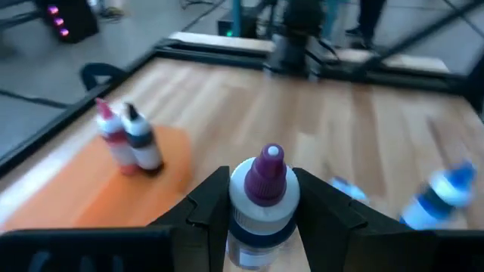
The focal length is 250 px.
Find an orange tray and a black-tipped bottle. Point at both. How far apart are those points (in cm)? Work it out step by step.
Orange tray: pixel (91, 197), depth ≈ 33.4 cm
Black-tipped bottle: pixel (141, 140), depth ≈ 30.9 cm
Gap across the image ≈ 11.3 cm
Depth gap = 33.4 - 30.9 = 2.5 cm
Straight-line distance = √(gap across the image² + depth gap²) = √(11.3² + 2.5²) = 11.6 cm
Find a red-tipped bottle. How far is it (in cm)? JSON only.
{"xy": [113, 133], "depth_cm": 30.8}
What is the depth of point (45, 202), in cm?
32.9
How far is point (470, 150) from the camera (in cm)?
39.7
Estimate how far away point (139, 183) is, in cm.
35.2
